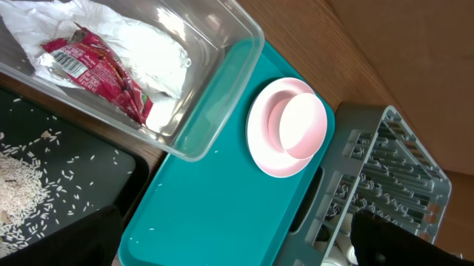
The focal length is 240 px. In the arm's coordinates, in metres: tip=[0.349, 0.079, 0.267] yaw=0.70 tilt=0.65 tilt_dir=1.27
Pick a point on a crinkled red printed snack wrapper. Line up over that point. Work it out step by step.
Crinkled red printed snack wrapper: pixel (84, 61)
Spot straight below the gripper: (129, 136)
Gap right in the image ≈ -0.047 m
Gap up in the image ≈ 0.088 m
Image right, in the arm's axes = (cos(yaw), sin(yaw)) = (cos(0.70), sin(0.70)) = (0.765, 0.644)
Image up, in the arm's axes = (-sin(yaw), cos(yaw)) = (-0.644, 0.765)
Move = gap right × image right + gap up × image up = -0.047 × (0.765, 0.644) + 0.088 × (-0.644, 0.765) = (-0.093, 0.037) m
Goal = tip + move = (0.349, 0.079) + (-0.093, 0.037) = (0.256, 0.116) m
Distance to move = √((-0.093)² + 0.037²) = 0.100 m
Already lined up (within 0.02 m)? 0.100 ≥ 0.02, so no
